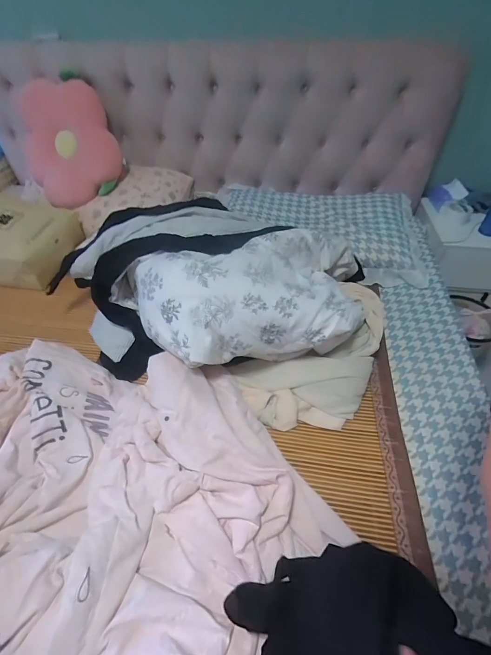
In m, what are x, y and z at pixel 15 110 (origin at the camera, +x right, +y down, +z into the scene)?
(-0.957, -0.903, 1.318)

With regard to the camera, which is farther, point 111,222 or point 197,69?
point 197,69

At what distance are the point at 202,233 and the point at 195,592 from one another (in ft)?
2.361

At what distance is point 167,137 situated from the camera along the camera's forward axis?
132.5 centimetres

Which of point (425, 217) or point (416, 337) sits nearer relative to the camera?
point (416, 337)

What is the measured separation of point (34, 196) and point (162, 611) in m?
1.483

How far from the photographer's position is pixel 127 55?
1103 millimetres

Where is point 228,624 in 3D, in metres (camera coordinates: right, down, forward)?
(-0.025, 0.425, 0.454)

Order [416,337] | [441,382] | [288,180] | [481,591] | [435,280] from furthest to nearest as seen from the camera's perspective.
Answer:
1. [288,180]
2. [435,280]
3. [416,337]
4. [441,382]
5. [481,591]

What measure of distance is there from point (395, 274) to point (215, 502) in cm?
85.6

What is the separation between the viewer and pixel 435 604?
0.362 metres

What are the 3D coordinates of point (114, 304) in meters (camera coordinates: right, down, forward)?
(-0.346, -0.059, 0.834)

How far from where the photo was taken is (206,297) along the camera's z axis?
2.169 feet

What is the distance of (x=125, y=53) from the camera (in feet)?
3.614

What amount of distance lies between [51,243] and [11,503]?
2.595 feet

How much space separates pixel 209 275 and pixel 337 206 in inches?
29.59

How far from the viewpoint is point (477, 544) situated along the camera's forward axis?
55.1cm

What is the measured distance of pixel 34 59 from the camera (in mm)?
1173

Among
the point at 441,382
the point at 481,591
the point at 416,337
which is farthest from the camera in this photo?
the point at 416,337

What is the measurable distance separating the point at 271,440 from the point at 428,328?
0.558 m

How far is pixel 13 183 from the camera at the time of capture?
5.072ft

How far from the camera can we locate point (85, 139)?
1.124 meters
